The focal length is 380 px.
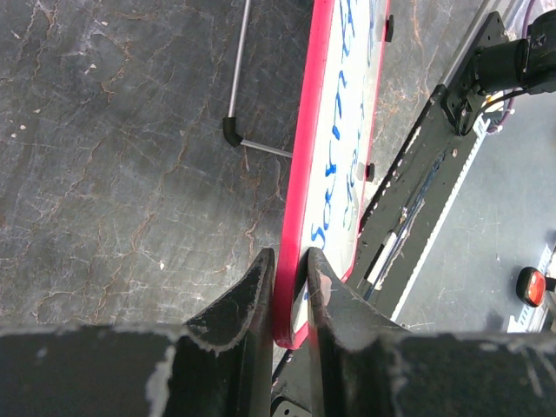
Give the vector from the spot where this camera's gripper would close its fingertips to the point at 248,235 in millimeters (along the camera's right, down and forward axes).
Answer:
(-31, 6, 192)

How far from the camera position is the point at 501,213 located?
2.011 ft

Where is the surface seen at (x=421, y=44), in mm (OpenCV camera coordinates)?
(180, -205, 461)

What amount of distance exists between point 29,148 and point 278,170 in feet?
0.632

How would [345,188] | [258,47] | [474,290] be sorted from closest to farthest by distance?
[345,188]
[258,47]
[474,290]

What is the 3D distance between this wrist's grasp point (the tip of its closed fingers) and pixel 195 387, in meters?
0.102

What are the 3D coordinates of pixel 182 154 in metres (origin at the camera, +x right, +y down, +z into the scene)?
(-0.075, -0.043, 0.302)

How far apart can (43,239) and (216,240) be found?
125 millimetres

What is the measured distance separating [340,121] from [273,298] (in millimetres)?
84

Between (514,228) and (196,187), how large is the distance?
59.3 cm

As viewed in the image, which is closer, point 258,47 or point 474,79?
point 258,47

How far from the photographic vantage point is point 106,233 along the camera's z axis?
275 mm

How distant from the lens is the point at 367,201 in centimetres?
42.7

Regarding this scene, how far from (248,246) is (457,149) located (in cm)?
35.2

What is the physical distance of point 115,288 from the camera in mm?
282

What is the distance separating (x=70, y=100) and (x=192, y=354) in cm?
26.6

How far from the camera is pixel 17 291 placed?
0.248 m

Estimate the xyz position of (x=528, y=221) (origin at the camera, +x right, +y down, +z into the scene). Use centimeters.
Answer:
(46.7, 2.4, 67.5)

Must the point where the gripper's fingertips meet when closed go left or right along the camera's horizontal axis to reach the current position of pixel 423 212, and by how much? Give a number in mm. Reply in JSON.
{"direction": "right", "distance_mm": 186}

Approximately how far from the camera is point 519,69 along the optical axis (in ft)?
1.525

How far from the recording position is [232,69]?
321mm

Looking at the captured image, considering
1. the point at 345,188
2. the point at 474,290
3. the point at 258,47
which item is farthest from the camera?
the point at 474,290

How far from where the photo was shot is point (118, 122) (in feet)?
0.900

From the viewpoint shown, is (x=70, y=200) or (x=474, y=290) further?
(x=474, y=290)

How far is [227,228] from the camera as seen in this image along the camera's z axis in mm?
329

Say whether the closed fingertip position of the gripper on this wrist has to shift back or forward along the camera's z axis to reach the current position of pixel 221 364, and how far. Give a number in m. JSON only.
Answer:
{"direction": "back", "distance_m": 0.101}

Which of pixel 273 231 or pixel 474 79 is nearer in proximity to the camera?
pixel 273 231
